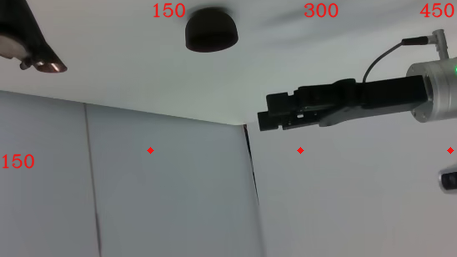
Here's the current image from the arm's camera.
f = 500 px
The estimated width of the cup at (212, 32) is 4.8 cm.
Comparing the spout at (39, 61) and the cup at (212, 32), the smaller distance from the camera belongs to the spout.
